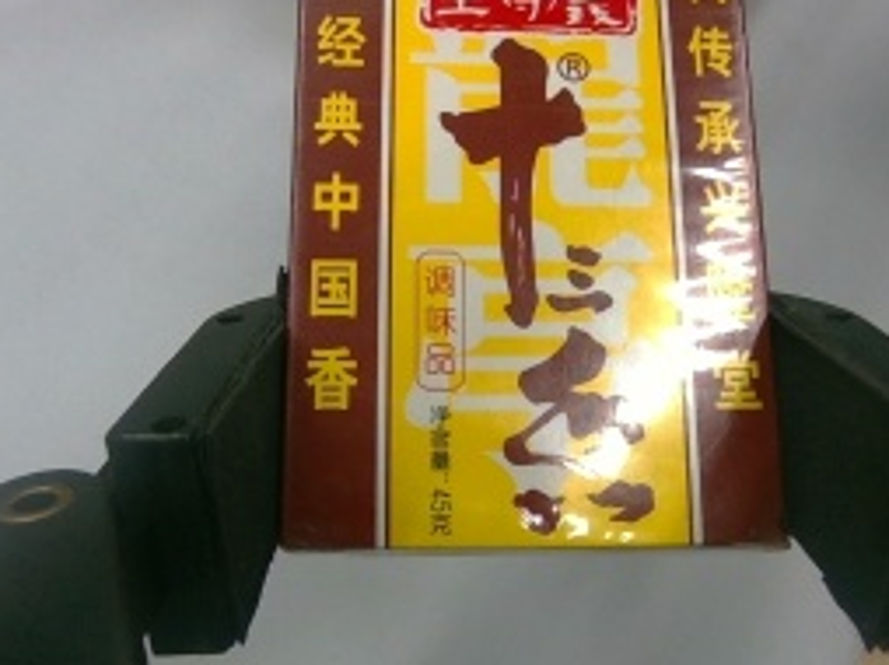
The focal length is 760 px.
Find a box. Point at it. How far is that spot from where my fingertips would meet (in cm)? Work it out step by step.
Where the fingertips would meet: at (509, 352), depth: about 10.8 cm
Box: at (530, 400), depth: about 8.2 cm
Ahead = object depth - fingertip depth = 8.2 - 10.8 = -2.6 cm
Right of the fingertips: about 0.1 cm
Down from the fingertips: about 0.6 cm
Straight-line distance = sqrt(ahead^2 + right^2 + down^2) = sqrt((-2.6)^2 + 0.1^2 + 0.6^2) = 2.7 cm
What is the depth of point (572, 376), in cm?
8.3
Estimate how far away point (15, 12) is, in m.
0.26
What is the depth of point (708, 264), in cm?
8.6
